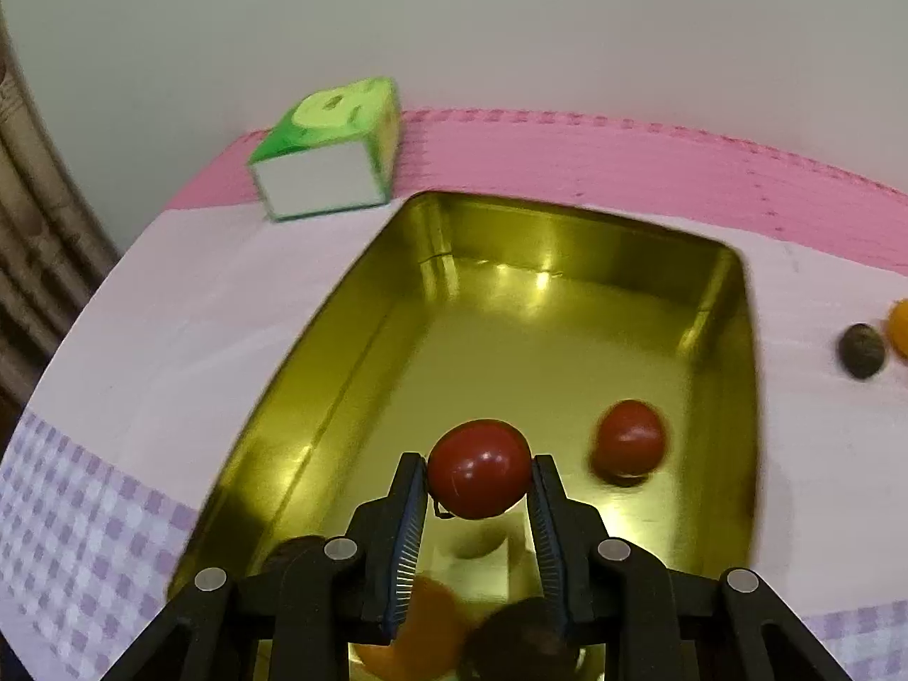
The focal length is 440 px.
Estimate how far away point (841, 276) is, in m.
0.23
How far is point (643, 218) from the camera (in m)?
0.27
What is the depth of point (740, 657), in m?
0.05
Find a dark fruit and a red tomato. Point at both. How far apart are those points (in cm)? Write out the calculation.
Dark fruit: at (517, 654), depth ≈ 11.2 cm
Red tomato: at (481, 462), depth ≈ 10.8 cm
Gap across the image ≈ 6.8 cm
Depth gap = 11.2 − 10.8 = 0.4 cm
Total distance = √(gap across the image² + depth gap²) = √(6.8² + 0.4²) = 6.8 cm
